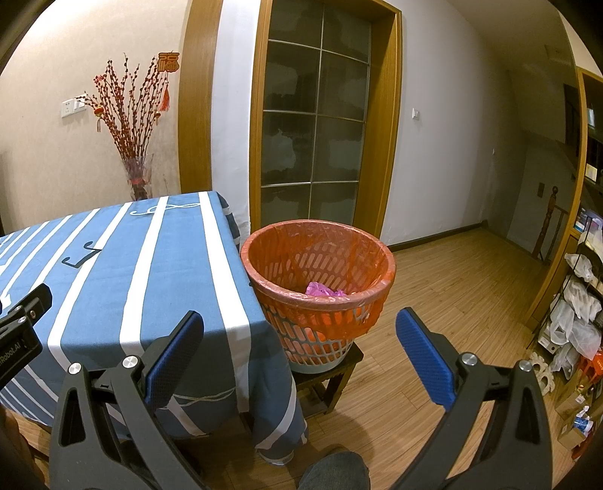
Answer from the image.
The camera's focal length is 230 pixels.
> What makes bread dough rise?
Yeast
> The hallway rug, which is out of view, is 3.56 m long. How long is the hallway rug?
3.56 m
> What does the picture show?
A robot's gripper arms reach into a room with a cloth-covered table, plastic baskets on a low stool and a paneled door.
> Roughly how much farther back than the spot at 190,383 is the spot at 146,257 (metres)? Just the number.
0.097
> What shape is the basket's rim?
Round
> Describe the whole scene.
An indoor room has a table under a striped cloth on the left, with a vase of red decorative branches behind it. Beside the table, an orange plastic basket sits in a paler one on a low stool, near a wood-framed door with dark panes. Shelves with bags and other items stand on the right, and black gripper arms with blue pads are in the foreground.
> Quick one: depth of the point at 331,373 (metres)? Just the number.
0.493
